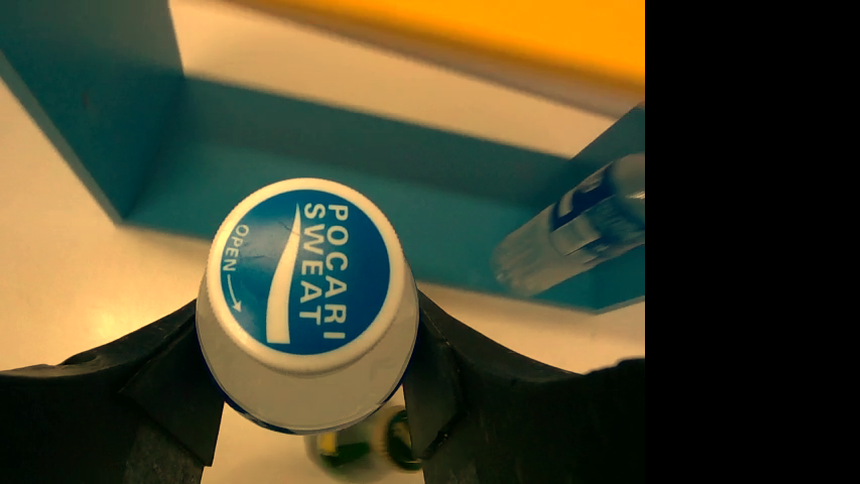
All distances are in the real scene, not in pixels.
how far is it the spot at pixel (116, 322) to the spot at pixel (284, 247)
around 33cm
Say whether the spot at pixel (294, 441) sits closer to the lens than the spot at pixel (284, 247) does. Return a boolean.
false
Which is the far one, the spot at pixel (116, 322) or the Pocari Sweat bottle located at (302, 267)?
the spot at pixel (116, 322)
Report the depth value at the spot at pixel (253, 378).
around 9cm
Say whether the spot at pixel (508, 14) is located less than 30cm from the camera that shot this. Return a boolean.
true
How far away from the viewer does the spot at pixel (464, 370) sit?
around 7cm
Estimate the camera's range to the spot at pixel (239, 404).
around 9cm
